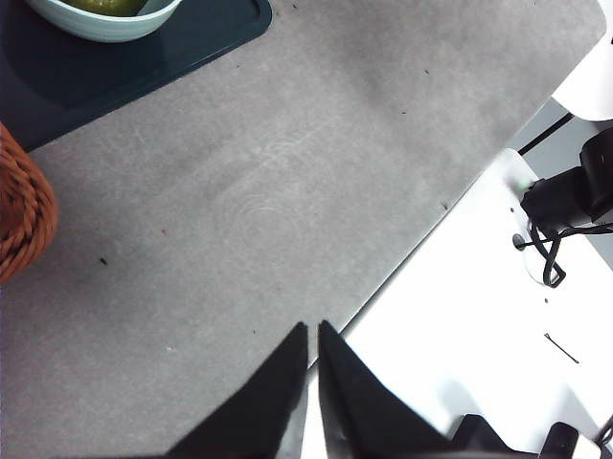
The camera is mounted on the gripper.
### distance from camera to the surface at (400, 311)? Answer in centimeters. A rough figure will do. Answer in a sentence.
The camera sees the surface at (400, 311) at a depth of 39 centimetres.

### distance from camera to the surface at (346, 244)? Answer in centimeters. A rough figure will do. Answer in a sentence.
The camera sees the surface at (346, 244) at a depth of 38 centimetres.

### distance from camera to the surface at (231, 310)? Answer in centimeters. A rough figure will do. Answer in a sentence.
The camera sees the surface at (231, 310) at a depth of 32 centimetres.

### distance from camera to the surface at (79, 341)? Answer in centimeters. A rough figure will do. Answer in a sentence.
The camera sees the surface at (79, 341) at a depth of 27 centimetres.

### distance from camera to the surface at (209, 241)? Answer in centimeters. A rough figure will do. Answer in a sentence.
The camera sees the surface at (209, 241) at a depth of 32 centimetres.

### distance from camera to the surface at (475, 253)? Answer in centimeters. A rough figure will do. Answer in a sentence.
The camera sees the surface at (475, 253) at a depth of 45 centimetres.

